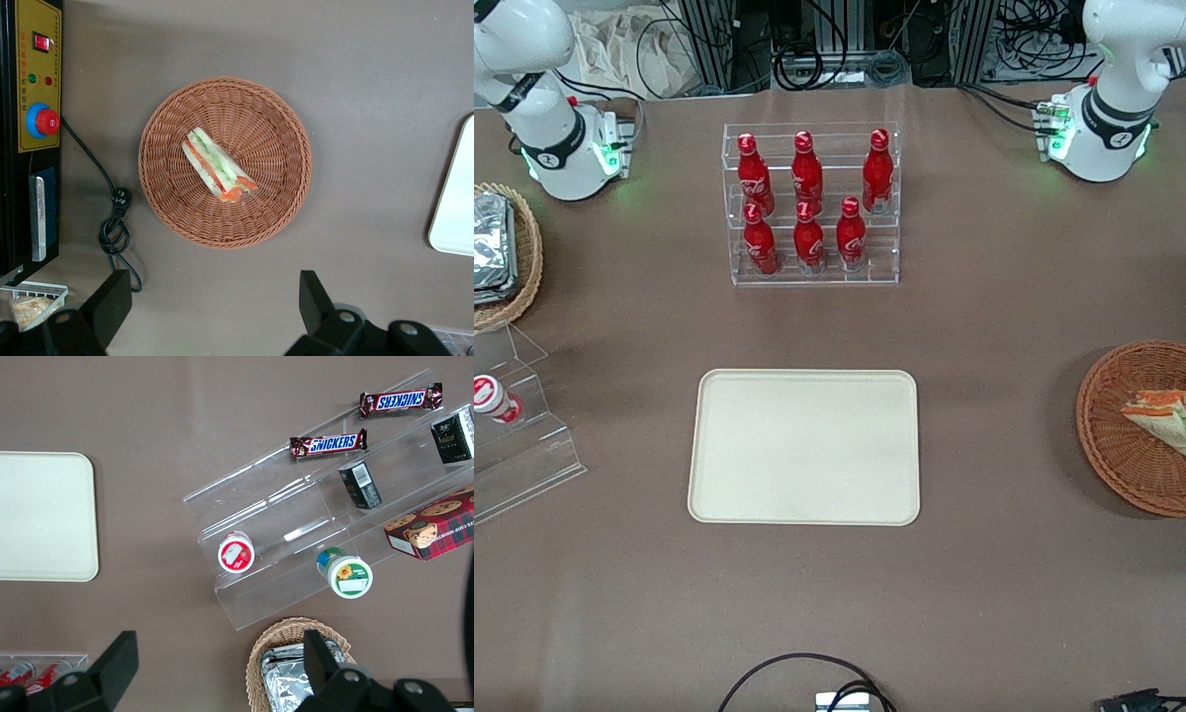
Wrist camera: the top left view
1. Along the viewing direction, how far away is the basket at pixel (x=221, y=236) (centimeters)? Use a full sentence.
The distance from the camera to the basket at pixel (x=221, y=236) is 52.9 cm.
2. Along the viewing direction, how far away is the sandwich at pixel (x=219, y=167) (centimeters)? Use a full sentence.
The distance from the camera to the sandwich at pixel (x=219, y=167) is 47.8 cm.
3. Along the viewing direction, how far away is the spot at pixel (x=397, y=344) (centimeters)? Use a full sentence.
The distance from the camera to the spot at pixel (x=397, y=344) is 9.1 cm.
